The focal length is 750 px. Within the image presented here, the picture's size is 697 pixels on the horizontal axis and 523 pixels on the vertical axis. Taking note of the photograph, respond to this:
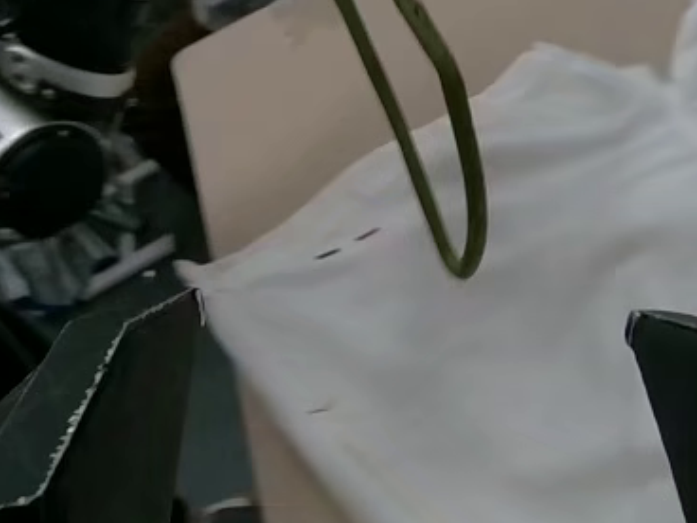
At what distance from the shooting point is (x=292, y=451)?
1.087 feet

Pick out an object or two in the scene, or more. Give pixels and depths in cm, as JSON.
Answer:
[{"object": "shorts", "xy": [525, 368], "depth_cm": 30.8}]

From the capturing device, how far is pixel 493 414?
301 millimetres

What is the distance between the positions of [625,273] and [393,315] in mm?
108

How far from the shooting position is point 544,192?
1.222 ft

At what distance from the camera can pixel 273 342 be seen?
0.381 meters

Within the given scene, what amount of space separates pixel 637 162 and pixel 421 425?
168 mm

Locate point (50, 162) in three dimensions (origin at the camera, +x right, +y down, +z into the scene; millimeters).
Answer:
(-142, -47, 358)

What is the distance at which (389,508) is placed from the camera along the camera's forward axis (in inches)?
11.42

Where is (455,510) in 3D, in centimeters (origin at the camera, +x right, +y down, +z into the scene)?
(4.0, 9.4, 27.9)

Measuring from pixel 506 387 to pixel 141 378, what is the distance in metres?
0.249

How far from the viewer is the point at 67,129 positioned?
0.358m

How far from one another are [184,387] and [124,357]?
0.024 meters

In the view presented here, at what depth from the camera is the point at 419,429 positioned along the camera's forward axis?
310 millimetres

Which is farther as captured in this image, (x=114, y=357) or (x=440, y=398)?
(x=440, y=398)

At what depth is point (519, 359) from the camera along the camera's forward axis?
31.2 cm

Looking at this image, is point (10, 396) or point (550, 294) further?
point (550, 294)

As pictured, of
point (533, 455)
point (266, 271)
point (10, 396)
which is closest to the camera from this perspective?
point (10, 396)
